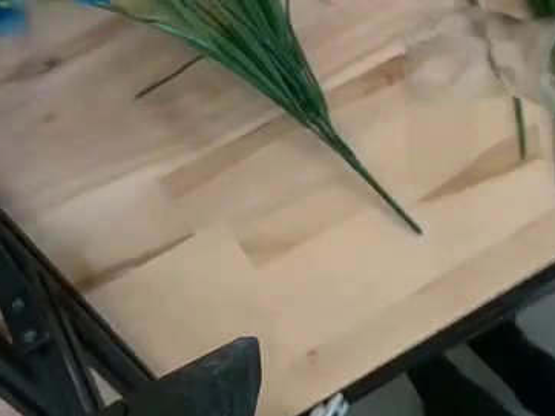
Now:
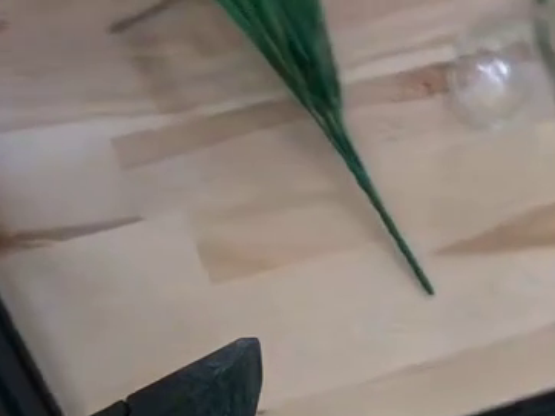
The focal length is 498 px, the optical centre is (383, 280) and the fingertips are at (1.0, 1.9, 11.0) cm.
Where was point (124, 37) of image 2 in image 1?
[146, 100]
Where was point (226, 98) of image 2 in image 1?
[237, 126]
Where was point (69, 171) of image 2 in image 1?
[131, 212]
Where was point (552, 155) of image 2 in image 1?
[492, 106]
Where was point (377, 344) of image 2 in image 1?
[387, 280]
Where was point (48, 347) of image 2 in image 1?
[146, 346]
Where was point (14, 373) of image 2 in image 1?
[130, 369]
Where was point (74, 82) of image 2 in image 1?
[117, 144]
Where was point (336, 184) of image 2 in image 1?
[334, 171]
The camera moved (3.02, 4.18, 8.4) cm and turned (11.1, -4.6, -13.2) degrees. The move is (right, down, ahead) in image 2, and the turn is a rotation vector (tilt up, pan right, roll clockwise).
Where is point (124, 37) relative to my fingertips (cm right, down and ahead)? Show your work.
Match in image 1: (146, 100)
Lens distortion: small
Without the rotation = (146, 100) rotated by (-11.1, 4.6, 13.2) degrees = (237, 166)
Disparity in y = 166 - 37 = 129 px
Pixels from centre = 166 - 280 = -114 px
Depth = (focal length * move down - pixels from centre * move ahead) / disparity = (498 * 4.18 - (-114) * 8.4) / 129 = (2081.64 - (-957.6)) / 129 = 3039.24 / 129 = 23.6 cm
Right of the camera: about -12.4 cm
Down from the camera: about -11.6 cm
Offset = (right, down, depth) - fingertips = (-12.4, -11.6, 23.6) - (1.0, 1.9, 11.0) = (-13.4, -13.5, 12.6) cm
If I closed now, would that point be between the fingertips? no
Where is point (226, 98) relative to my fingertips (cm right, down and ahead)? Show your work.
Match in image 1: (237, 126)
Lens distortion: small
Without the rotation = (237, 126) rotated by (-11.1, 4.6, 13.2) degrees = (310, 205)
Disparity in y = 205 - 98 = 107 px
Pixels from centre = 205 - 280 = -75 px
Depth = (focal length * move down - pixels from centre * move ahead) / disparity = (498 * 4.18 - (-75) * 8.4) / 107 = (2081.64 - (-630)) / 107 = 2711.64 / 107 = 25.3 cm
Right of the camera = (x - centre x) * depth / focal length = (226 - 383) * 25.3 / 498 = -8.0 cm
Down from the camera = (y - centre y) * depth / focal length = (98 - 280) * 25.3 / 498 = -9.2 cm
Offset = (right, down, depth) - fingertips = (-8.0, -9.2, 25.3) - (1.0, 1.9, 11.0) = (-9.0, -11.1, 14.3) cm
If I closed now, would that point be between the fingertips? no
